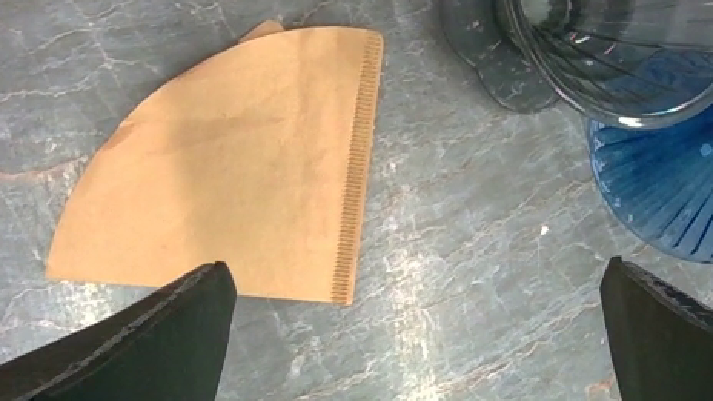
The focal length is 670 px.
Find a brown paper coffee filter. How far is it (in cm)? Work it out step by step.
Pixel: (222, 180)
Edges: (104, 144), (367, 167)
Span in the image = sqrt((367 - 104)^2 + (167 - 144)^2) = 264 px
Actual span ≈ 10.1 cm
Distance from the camera = focal length * actual span / span in the image = 670 * 10.1 / 264 = 25.6 cm
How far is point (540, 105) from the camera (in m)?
0.297
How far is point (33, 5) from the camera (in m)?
0.238
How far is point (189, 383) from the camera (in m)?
0.120
